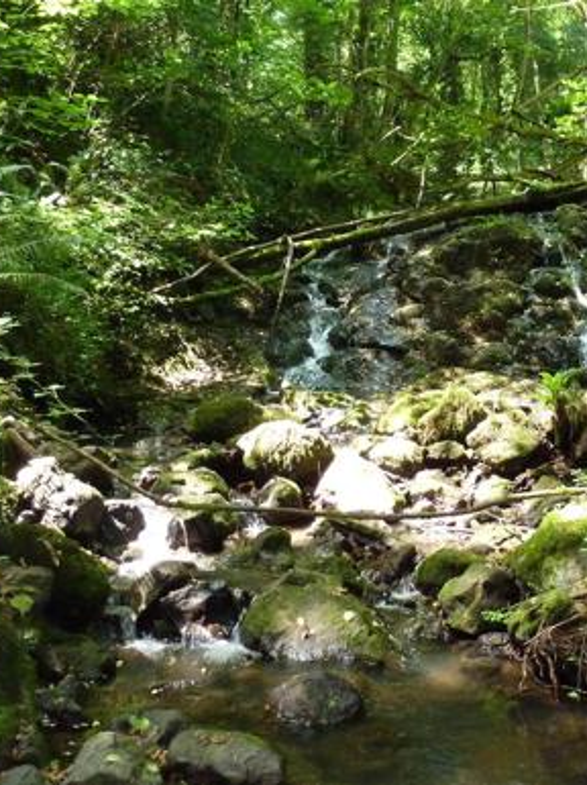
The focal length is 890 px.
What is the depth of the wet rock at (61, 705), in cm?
463.7
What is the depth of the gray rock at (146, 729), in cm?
448.0
